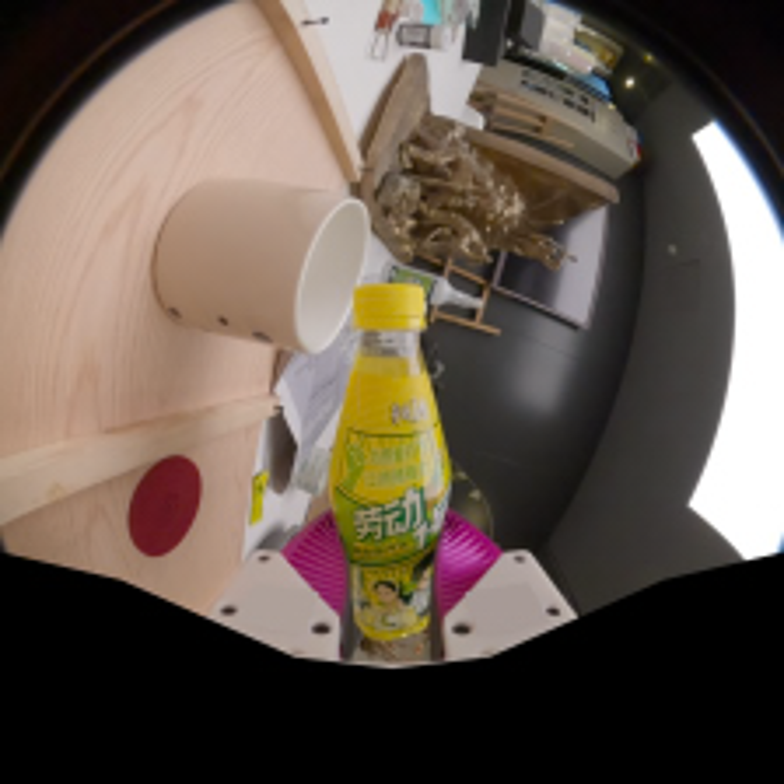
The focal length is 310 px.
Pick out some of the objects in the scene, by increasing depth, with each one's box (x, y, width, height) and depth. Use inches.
1. white paper cup: [154, 178, 217, 176]; 4.1 in
2. dark red circle: [130, 458, 73, 98]; 6.6 in
3. brown wood carving: [360, 56, 260, 206]; 16.2 in
4. white paper: [280, 318, 77, 176]; 17.1 in
5. wooden stool: [420, 256, 80, 80]; 87.1 in

